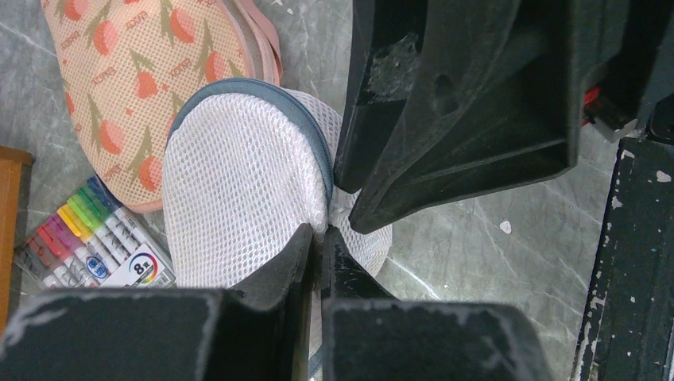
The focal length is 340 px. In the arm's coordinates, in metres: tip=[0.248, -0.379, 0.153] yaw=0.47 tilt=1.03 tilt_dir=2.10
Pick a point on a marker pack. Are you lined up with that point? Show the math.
Marker pack: pixel (90, 249)
Spot straight below the gripper: (345, 237)
Offset right in the image ≈ -0.222 m
Offset up in the image ≈ -0.013 m
Image right, in the arm's axes = (cos(yaw), sin(yaw)) = (cos(0.47), sin(0.47)) = (0.892, 0.453)
Image up, in the arm's axes = (-sin(yaw), cos(yaw)) = (-0.453, 0.892)
Move = offset right × image right + offset up × image up = -0.222 × (0.892, 0.453) + (-0.013) × (-0.453, 0.892) = (-0.192, -0.112) m
Target = tip + move = (0.248, -0.379) + (-0.192, -0.112) = (0.056, -0.491) m
Distance to move = √((-0.192)² + (-0.112)²) = 0.222 m
Lined up (within 0.02 m)? 0.222 ≥ 0.02, so no
